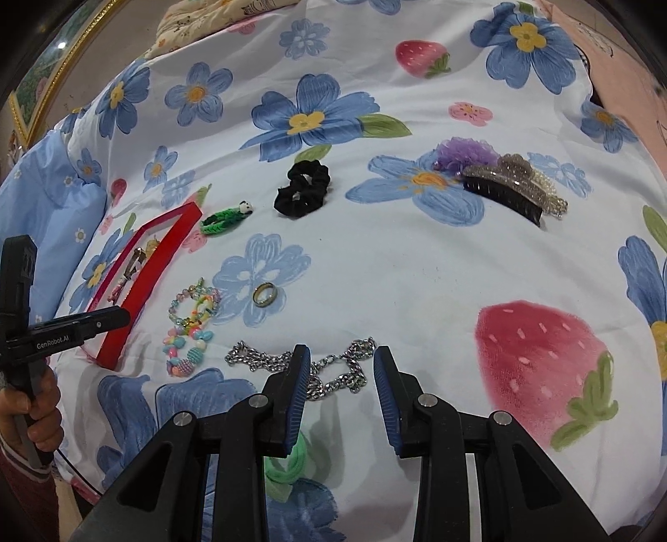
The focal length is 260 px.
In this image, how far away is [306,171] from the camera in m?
0.289

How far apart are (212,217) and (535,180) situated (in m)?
0.387

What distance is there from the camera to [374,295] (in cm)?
18.3

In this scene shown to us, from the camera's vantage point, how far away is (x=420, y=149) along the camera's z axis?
0.984 ft

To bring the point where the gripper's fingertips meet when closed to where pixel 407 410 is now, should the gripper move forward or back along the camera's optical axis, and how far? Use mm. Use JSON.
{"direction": "back", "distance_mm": 54}

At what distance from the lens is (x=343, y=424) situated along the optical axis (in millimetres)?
133

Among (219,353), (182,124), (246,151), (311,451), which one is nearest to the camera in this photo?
(311,451)

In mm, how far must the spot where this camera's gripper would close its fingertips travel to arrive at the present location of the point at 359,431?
46

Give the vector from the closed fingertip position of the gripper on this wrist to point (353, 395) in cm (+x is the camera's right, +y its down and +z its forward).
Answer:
(0.8, 2.8, 1.4)

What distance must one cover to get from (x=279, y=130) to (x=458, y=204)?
40.6 centimetres

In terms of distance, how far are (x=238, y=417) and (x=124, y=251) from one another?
20.88 inches

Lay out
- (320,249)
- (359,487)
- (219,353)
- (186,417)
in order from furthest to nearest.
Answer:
(320,249), (219,353), (359,487), (186,417)

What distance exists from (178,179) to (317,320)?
0.514m

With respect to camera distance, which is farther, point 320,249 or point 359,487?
point 320,249

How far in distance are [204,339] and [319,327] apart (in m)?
0.107

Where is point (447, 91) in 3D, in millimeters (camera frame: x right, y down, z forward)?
(208, -373, 351)

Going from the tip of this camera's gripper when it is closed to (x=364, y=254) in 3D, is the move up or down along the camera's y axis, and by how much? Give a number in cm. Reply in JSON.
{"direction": "up", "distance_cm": 6.3}

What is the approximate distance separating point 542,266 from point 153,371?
35.1cm

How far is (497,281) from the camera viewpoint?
0.520 ft

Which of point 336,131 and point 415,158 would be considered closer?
point 415,158

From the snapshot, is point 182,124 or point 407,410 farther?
point 182,124

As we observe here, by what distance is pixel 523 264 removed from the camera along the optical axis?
0.159 m

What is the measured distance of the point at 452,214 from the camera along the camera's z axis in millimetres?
201

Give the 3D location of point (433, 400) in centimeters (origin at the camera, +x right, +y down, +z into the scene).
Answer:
(3.2, 3.9, 7.7)

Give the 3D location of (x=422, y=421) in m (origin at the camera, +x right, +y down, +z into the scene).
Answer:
(0.027, 0.043, 0.071)

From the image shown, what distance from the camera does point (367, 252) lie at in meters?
0.208

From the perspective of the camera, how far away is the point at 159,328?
0.749 ft
